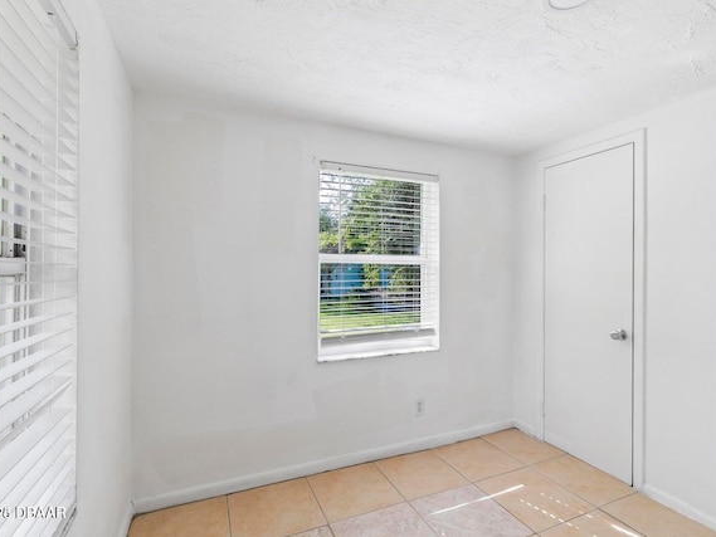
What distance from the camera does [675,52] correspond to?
1.66 metres

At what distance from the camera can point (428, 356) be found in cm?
292

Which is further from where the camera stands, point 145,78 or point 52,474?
point 145,78

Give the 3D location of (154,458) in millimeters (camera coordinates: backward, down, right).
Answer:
(-2180, 1062, -1138)

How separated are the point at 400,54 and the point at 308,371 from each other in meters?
1.90

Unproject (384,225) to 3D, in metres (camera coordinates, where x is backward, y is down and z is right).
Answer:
(-2.85, -0.32, 0.20)

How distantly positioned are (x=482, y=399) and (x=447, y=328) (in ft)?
2.31

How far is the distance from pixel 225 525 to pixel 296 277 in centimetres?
140

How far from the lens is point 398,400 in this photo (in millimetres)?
2806

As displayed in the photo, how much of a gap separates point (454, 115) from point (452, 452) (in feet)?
7.80

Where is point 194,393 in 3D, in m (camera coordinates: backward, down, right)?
(-2.26, 0.72, -0.95)

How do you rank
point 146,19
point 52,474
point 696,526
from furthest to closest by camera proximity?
point 696,526 > point 146,19 > point 52,474

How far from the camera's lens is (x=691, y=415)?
2.08m

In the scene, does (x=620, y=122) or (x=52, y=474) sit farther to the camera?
(x=620, y=122)

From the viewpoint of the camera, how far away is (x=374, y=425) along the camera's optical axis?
272 centimetres

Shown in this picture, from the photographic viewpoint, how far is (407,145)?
285 centimetres

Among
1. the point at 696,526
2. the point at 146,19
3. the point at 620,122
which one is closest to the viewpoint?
the point at 146,19

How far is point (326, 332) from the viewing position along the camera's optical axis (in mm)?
2663

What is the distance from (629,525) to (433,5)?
8.82 feet

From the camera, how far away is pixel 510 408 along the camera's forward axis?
3267 millimetres

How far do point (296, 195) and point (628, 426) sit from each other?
2.57m

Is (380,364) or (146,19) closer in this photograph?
(146,19)

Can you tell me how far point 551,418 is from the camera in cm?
292
